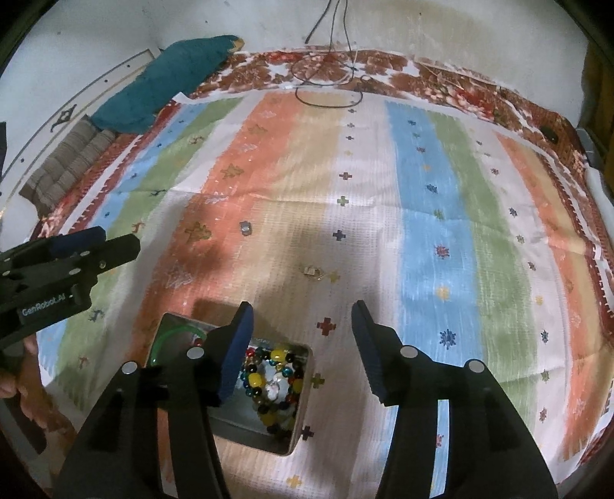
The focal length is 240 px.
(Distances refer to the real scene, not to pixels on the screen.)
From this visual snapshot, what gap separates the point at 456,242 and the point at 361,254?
0.461ft

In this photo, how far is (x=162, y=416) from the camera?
176 millimetres

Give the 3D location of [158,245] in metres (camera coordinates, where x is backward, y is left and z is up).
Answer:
(-0.296, 0.215, 0.008)

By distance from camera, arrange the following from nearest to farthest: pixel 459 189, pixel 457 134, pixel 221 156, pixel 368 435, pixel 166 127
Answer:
pixel 368 435 → pixel 459 189 → pixel 221 156 → pixel 457 134 → pixel 166 127

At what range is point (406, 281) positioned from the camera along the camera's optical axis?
0.839 feet

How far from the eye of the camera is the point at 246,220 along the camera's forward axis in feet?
1.038

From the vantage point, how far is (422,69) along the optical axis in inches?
22.22

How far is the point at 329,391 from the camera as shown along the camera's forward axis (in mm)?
200

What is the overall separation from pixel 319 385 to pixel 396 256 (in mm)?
172

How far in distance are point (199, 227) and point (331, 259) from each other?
19.0cm

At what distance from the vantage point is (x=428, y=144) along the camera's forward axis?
1.306 ft

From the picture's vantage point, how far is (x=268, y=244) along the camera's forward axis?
295mm

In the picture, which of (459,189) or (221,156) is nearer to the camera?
(459,189)

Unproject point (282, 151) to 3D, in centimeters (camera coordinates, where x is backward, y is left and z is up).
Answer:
(-39.5, 4.3, 18.0)

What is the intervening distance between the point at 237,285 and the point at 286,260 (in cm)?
6.6

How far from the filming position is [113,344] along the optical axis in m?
0.215

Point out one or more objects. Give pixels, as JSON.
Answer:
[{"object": "yellow-and-black bead bracelet", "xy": [274, 374]}]

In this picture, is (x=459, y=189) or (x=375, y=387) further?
(x=459, y=189)
